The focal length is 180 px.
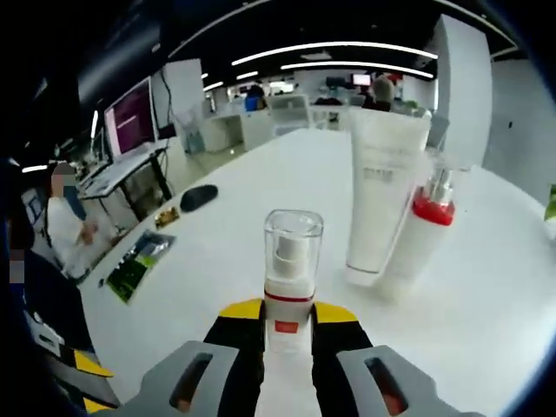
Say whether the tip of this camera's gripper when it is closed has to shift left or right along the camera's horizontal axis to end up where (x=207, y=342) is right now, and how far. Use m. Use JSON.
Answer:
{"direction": "left", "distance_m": 0.045}

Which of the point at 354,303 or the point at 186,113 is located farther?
the point at 186,113

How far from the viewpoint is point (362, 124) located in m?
0.111

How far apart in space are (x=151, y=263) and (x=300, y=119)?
1.837 m

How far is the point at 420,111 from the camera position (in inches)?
116.66

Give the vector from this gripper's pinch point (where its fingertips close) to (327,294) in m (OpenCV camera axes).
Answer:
(0.033, 0.036, 0.076)

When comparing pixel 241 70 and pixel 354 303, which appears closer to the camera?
pixel 354 303

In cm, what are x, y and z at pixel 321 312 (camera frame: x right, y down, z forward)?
(1.8, 5.3, 9.2)

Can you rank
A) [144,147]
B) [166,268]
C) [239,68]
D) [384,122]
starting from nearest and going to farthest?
1. [384,122]
2. [166,268]
3. [144,147]
4. [239,68]

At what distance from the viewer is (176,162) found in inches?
63.94

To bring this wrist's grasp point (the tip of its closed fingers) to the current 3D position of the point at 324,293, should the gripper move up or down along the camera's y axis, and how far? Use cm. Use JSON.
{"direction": "down", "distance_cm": 3.5}

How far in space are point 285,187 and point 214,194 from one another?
167 mm

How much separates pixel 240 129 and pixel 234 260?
358.9 cm

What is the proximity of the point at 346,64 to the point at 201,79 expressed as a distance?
343.8 centimetres

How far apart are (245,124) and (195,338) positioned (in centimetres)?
287.7

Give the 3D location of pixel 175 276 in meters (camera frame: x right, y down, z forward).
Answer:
(-0.174, 0.091, 0.233)

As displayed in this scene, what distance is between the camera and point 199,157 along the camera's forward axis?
3.160m

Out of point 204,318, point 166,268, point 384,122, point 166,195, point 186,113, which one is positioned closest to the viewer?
point 384,122

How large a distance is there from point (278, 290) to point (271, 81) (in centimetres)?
526.9

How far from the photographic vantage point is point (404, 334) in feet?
0.474

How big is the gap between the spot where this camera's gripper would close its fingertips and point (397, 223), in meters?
0.096

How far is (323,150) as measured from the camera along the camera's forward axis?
0.621 metres

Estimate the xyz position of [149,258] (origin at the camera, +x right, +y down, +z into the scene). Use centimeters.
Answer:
(-25.6, 7.5, 26.1)

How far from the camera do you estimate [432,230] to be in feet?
0.372

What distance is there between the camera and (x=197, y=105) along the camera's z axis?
3002 millimetres

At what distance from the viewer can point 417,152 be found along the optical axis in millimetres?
104
